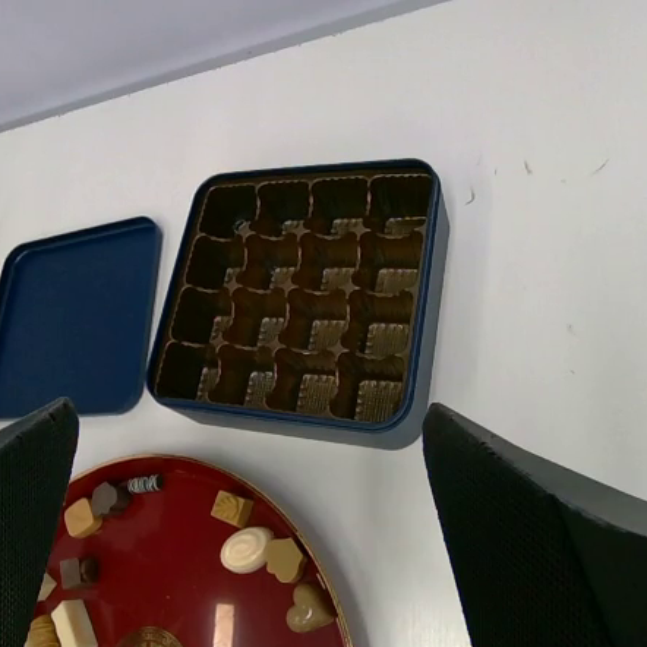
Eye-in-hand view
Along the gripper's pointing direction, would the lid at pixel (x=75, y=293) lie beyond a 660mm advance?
No.

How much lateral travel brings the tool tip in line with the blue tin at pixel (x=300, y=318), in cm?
right 3.2

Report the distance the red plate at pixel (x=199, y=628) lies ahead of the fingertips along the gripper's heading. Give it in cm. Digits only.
1.9

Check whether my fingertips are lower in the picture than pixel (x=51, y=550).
No.

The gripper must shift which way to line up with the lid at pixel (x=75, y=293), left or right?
left

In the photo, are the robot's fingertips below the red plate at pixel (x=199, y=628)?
No.

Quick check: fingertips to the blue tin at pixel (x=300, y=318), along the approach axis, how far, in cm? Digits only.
19.8

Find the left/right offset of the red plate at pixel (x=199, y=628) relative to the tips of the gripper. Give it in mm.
left 36

